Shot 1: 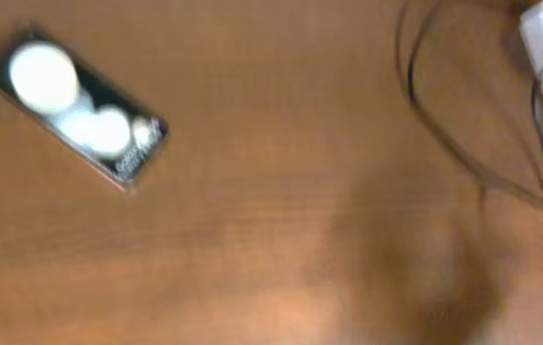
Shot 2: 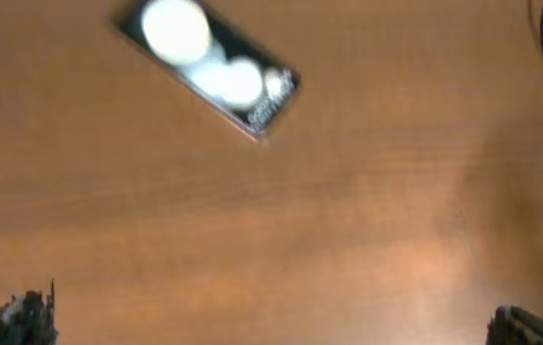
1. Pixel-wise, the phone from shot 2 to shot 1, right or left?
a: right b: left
b
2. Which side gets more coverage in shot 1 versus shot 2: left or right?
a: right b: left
a
